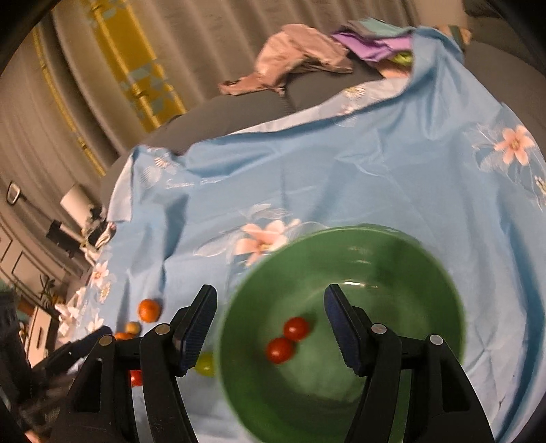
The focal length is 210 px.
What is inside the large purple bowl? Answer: The large bowl is green rather than purple, and it holds small, round red objects.
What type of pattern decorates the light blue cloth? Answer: A floral pattern
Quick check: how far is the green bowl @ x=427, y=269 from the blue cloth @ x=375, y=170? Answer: 24.8 centimeters
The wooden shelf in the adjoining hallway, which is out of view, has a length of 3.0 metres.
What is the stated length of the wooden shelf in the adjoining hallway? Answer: The stated length of the wooden shelf is 3.0 metres.
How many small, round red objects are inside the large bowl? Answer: Two
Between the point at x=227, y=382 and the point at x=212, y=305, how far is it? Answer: 8.8 centimeters
